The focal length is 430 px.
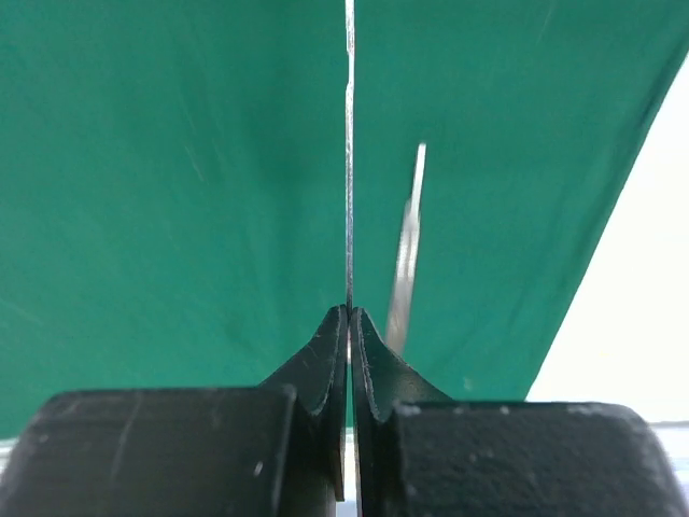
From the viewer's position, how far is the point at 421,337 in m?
0.27

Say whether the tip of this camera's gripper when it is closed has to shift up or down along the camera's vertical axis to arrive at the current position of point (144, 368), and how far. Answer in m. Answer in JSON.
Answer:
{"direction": "down", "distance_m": 0.048}

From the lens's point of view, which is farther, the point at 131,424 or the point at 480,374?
the point at 480,374

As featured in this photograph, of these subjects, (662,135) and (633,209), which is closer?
(662,135)

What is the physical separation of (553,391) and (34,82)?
355 millimetres

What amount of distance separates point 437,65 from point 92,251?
0.18 meters

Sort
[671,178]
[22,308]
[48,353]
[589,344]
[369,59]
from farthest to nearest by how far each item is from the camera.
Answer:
[589,344] → [48,353] → [22,308] → [671,178] → [369,59]

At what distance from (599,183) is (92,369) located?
31.0cm

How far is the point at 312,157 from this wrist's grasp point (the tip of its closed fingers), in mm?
76

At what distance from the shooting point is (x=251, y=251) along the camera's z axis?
0.21m

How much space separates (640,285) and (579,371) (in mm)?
83

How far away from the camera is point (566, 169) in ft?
0.65

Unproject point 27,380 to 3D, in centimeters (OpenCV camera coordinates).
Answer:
(-21.0, 7.5, 27.0)

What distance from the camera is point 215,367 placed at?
0.27 metres

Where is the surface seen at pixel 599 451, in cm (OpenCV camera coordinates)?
(1.8, 1.4, 3.1)

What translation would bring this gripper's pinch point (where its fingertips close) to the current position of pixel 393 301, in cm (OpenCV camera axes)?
(2.4, 0.3, 9.4)

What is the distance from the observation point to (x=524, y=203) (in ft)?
0.68

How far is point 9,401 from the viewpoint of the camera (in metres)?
0.28

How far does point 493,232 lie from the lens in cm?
21.8

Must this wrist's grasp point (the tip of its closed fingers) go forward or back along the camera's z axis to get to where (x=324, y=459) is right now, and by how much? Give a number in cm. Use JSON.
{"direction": "back", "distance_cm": 9.6}

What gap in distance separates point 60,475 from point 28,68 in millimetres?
182

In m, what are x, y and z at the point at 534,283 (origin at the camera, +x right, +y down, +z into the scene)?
(0.104, 0.011, 0.242)

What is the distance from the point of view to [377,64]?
16.2cm

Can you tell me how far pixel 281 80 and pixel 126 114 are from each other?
0.210 feet

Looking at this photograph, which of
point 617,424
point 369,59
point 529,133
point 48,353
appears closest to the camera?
point 617,424

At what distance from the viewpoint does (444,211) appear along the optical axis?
0.21m

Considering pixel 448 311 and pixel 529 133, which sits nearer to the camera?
pixel 529 133
